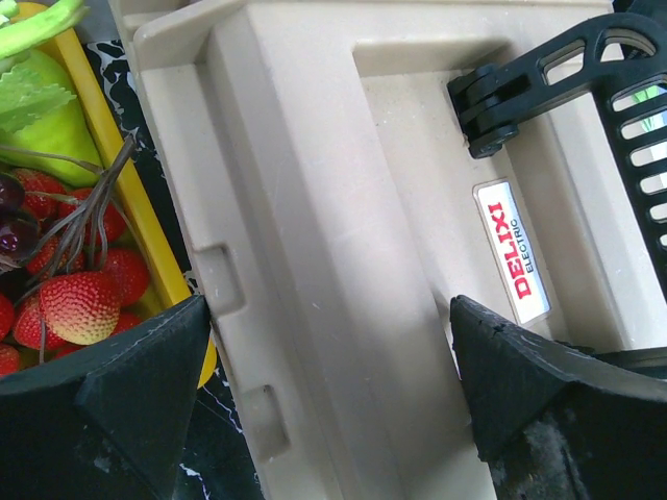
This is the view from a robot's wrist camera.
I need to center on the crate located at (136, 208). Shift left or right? left
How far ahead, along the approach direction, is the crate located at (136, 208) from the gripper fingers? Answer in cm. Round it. 8 centimeters
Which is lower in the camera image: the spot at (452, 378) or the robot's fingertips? the spot at (452, 378)
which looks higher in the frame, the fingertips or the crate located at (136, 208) the crate located at (136, 208)
